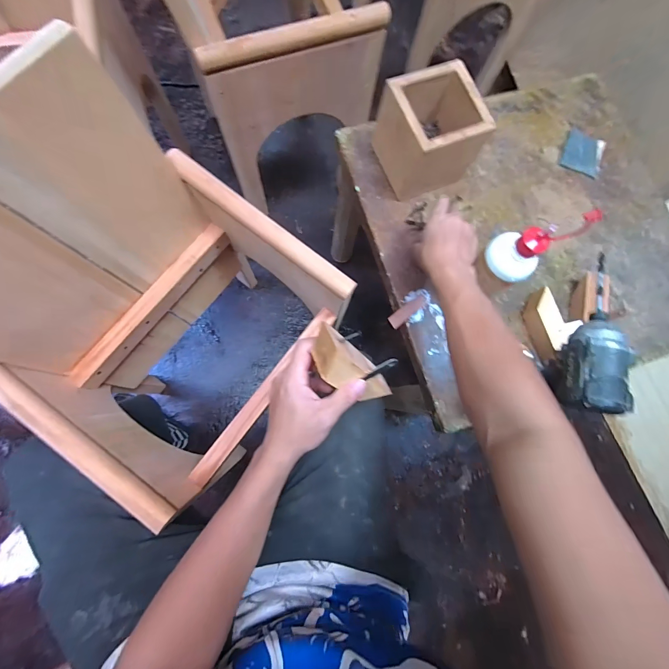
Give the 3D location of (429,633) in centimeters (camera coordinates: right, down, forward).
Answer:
(28.9, 90.8, 100.2)

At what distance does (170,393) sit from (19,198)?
744 mm

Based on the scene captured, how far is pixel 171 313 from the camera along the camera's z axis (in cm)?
73.2

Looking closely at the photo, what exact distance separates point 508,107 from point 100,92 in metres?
0.73

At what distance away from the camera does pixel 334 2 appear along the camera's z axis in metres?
0.82

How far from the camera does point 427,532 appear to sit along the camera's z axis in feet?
3.35

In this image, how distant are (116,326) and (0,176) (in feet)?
0.98

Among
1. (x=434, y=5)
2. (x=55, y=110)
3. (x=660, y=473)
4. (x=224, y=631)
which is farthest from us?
(x=660, y=473)

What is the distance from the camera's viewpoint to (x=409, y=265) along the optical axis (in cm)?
61.0

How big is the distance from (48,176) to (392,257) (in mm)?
498

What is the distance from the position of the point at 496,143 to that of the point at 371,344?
0.65 m

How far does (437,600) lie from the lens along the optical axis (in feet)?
3.33

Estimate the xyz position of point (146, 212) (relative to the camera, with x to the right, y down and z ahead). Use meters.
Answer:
(-0.303, -0.197, 0.530)

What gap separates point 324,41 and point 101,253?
59.1cm

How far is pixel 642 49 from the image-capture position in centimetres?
102.6

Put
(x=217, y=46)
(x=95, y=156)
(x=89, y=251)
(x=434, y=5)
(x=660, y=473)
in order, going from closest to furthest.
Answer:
(x=95, y=156)
(x=89, y=251)
(x=217, y=46)
(x=434, y=5)
(x=660, y=473)

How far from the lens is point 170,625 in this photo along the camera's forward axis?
289mm

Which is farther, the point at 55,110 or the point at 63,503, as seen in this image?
the point at 63,503

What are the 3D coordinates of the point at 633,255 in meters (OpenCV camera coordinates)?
(0.582, -0.154, 0.642)

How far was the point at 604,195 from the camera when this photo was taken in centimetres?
66.2

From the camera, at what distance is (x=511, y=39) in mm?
1107

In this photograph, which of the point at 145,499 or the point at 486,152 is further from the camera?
the point at 486,152

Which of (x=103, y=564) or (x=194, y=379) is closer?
(x=103, y=564)
